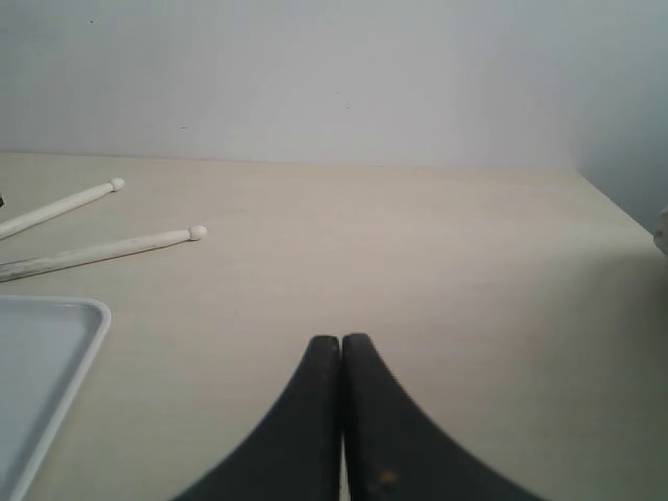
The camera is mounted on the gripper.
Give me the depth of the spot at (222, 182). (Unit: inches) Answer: about 24.8in
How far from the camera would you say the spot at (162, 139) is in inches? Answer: about 26.5in
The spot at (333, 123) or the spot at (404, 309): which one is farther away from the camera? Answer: the spot at (333, 123)
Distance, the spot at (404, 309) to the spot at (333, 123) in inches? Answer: about 12.3in
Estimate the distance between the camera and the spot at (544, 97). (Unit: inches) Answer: about 26.0in
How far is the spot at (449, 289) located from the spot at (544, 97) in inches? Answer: about 13.2in
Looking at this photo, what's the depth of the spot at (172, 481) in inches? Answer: about 11.5in
